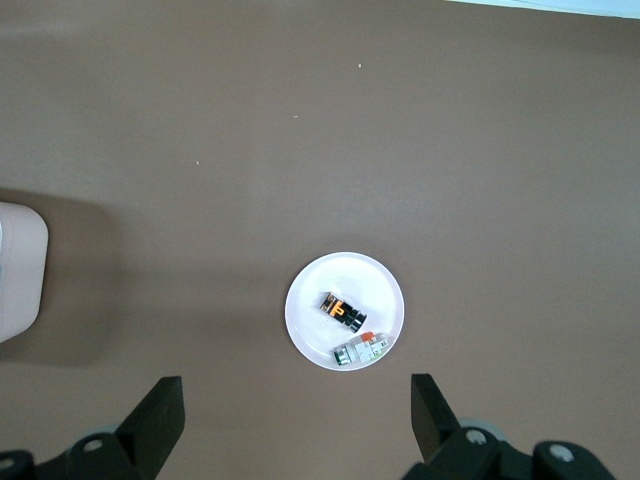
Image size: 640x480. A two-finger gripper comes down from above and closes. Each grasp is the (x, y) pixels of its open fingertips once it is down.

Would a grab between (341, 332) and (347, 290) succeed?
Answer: Yes

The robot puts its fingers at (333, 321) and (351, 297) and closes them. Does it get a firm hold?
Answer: Yes

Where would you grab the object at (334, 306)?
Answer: [[333, 322], [350, 295]]

